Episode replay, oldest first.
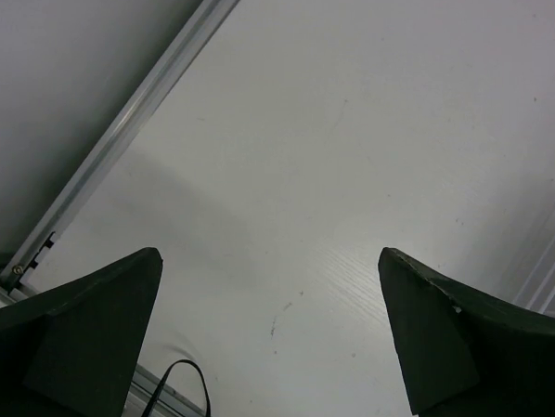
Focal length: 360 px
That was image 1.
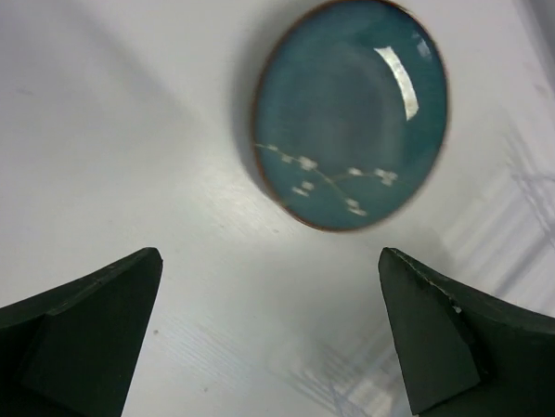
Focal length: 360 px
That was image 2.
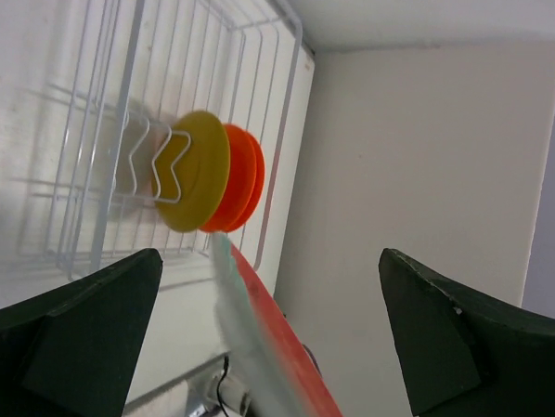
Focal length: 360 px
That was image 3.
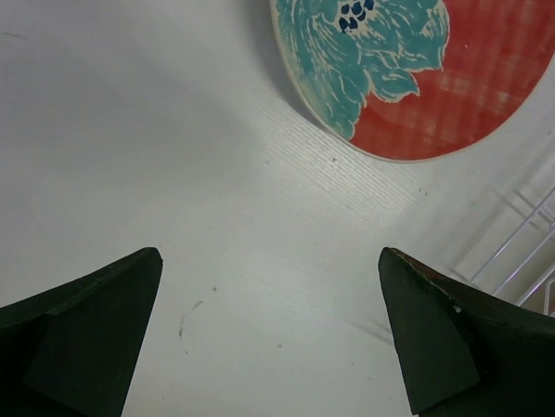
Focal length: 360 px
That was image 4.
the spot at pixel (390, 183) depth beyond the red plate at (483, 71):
4.6 centimeters
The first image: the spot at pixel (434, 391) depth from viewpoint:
9.5 centimeters
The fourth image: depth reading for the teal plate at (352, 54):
24.6 centimeters
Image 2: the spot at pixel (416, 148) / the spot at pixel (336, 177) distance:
9.4 centimeters
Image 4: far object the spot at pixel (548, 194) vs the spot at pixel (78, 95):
the spot at pixel (548, 194)
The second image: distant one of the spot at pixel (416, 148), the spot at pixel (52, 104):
the spot at pixel (416, 148)
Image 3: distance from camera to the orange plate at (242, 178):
45.2 centimeters
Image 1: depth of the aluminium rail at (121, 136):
42.9 centimeters
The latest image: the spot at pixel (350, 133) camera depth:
25.1 centimeters
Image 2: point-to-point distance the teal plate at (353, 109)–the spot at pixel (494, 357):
30.5 centimeters
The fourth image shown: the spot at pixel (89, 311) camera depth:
9.6 centimeters
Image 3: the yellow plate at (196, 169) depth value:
40.7 centimeters
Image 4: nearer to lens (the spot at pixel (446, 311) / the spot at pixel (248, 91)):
the spot at pixel (446, 311)
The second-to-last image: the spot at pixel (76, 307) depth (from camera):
8.9 centimeters
